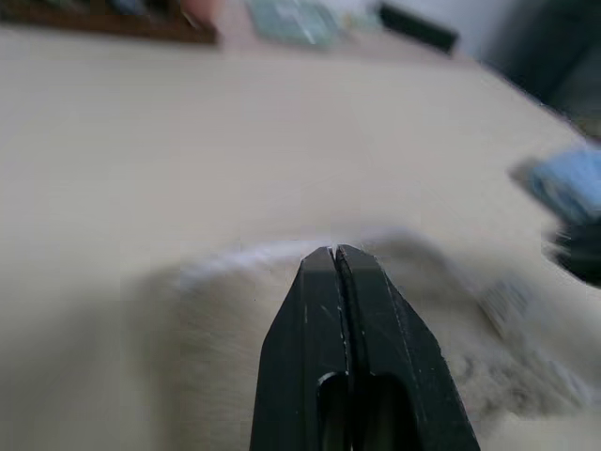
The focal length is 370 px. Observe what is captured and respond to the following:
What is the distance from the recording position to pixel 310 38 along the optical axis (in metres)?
0.50

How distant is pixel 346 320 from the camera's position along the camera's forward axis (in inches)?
2.67

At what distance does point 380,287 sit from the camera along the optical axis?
2.88 inches

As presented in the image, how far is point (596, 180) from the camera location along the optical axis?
405 millimetres

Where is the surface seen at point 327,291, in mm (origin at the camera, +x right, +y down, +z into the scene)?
(5, 13, 73)

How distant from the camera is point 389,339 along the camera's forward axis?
6.3 centimetres

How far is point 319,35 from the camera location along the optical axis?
1.661 ft

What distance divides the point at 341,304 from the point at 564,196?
0.40 metres

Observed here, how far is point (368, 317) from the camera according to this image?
6.6cm

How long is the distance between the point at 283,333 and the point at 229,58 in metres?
0.41

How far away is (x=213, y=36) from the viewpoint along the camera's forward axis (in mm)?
404

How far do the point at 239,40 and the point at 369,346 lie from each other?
474 millimetres

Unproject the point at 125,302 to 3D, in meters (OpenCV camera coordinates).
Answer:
(-0.082, 0.035, 0.175)

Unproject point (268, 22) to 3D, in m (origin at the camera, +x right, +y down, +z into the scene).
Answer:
(-0.042, -0.274, 0.491)

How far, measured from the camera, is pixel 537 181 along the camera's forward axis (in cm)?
38.4
